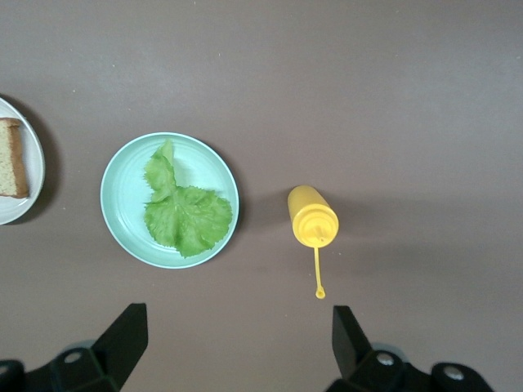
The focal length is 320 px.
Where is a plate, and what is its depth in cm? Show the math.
Pixel: (200, 167)
Edge pixels: (100, 200), (239, 200)
Size in pixels = 239 - 100 = 139 px
Actual size ~ 19.9 cm
Distance = focal length * actual size / size in pixels = 320 * 19.9 / 139 = 45.8 cm
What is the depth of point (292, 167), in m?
0.455
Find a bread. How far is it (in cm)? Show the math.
Pixel: (13, 183)
Edge pixels: (14, 118), (14, 197)
Size in pixels = 197 - 118 = 79 px
Actual size ~ 11.2 cm
Distance = focal length * actual size / size in pixels = 320 * 11.2 / 79 = 45.4 cm
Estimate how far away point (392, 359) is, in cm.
10.2
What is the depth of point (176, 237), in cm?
46.8
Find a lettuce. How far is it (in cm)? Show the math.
Pixel: (188, 218)
Edge pixels: (145, 172), (214, 244)
Size in pixels = sqrt((214 - 145)**2 + (244 - 172)**2) = 100 px
Actual size ~ 14.5 cm
Distance = focal length * actual size / size in pixels = 320 * 14.5 / 100 = 46.4 cm
